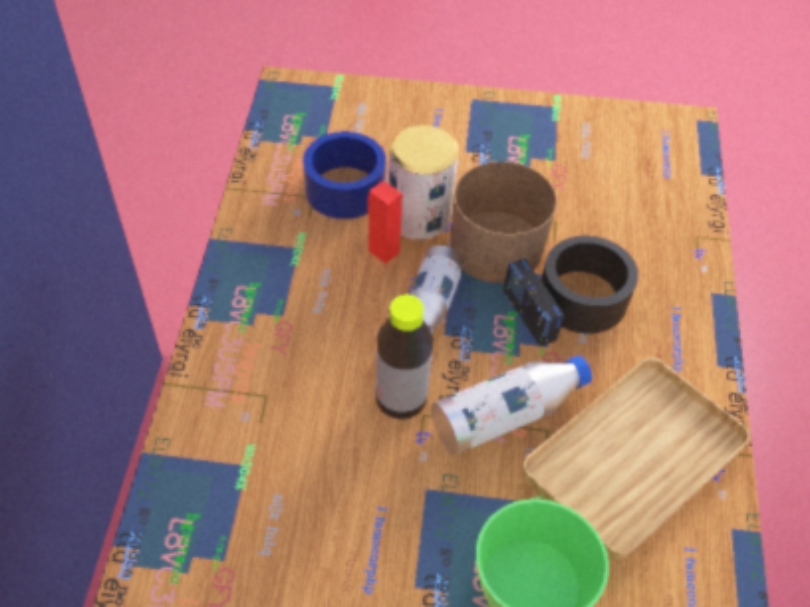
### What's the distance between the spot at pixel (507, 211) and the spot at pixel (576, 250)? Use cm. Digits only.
11.0

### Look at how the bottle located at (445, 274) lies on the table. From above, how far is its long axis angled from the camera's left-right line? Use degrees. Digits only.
73

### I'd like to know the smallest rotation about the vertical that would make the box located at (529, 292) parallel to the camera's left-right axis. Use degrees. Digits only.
66

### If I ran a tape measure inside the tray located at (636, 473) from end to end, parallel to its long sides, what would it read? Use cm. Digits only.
19.4

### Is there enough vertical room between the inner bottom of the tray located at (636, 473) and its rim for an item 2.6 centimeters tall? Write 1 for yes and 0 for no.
0

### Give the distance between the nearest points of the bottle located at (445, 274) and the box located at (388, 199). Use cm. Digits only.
3.5

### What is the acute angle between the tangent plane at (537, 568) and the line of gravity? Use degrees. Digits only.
90

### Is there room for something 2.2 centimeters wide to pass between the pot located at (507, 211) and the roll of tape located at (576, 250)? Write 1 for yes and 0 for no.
0

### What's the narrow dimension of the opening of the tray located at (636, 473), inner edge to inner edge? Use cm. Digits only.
12.5

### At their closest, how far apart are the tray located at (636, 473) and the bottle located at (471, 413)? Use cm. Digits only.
1.6

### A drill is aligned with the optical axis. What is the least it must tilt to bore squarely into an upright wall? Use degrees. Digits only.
51

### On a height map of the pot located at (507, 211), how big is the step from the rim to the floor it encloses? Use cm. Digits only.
7.5

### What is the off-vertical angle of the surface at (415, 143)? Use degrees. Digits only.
90

